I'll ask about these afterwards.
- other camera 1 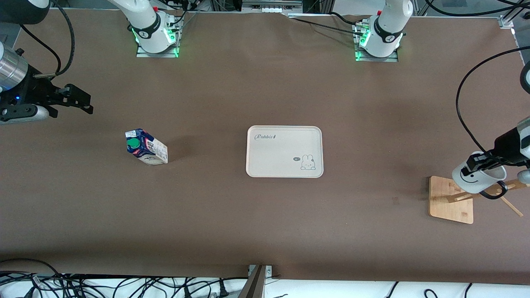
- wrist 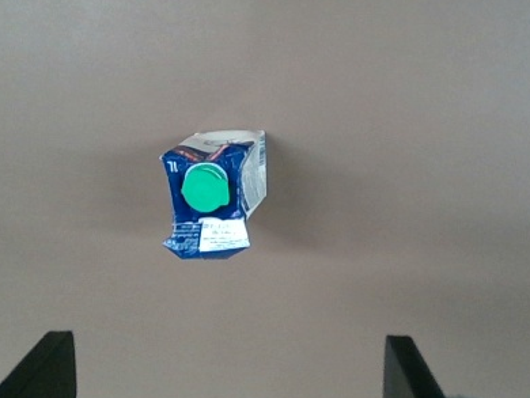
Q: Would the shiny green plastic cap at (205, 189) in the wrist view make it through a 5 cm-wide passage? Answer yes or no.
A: Yes.
